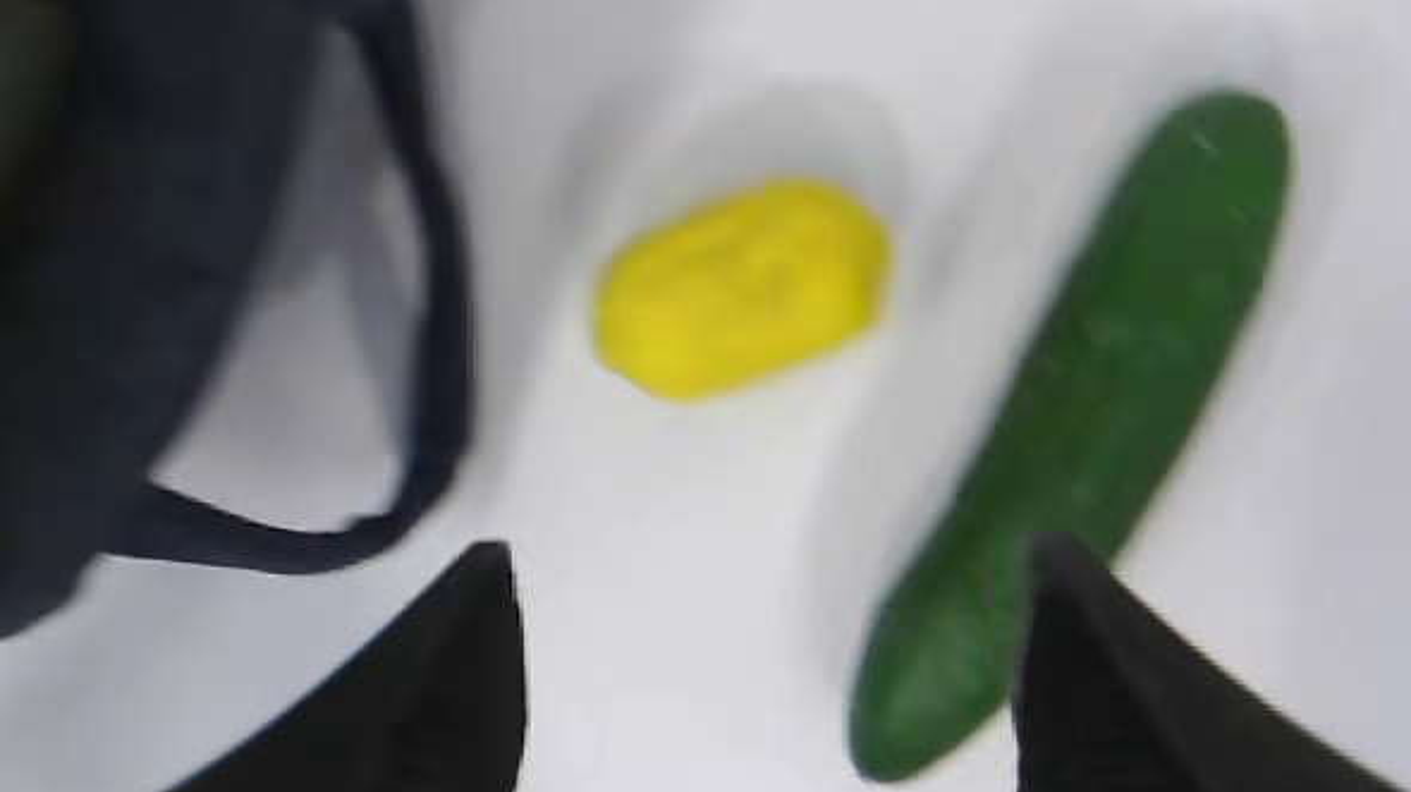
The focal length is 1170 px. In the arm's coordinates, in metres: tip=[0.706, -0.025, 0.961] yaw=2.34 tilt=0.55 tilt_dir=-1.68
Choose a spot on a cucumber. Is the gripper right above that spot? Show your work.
Cucumber: at (1118, 374)
Going straight down, the gripper lands at: (988, 481)
Gap right in the picture ≈ 0.028 m
Gap up in the picture ≈ 0.023 m
Picture right, in the arm's axes = (cos(yaw), sin(yaw)) = (cos(2.34), sin(2.34)) = (-0.696, 0.718)
Picture up, in the arm's axes = (-sin(yaw), cos(yaw)) = (-0.718, -0.696)
Move = gap right × picture right + gap up × picture up = 0.028 × (-0.696, 0.718) + 0.023 × (-0.718, -0.696) = (-0.036, 0.004) m
Target = tip + move = (0.706, -0.025) + (-0.036, 0.004) = (0.670, -0.021) m
Distance to move = √((-0.036)² + 0.004²) = 0.036 m
Lined up (within 0.02 m)? 0.036 ≥ 0.02, so no
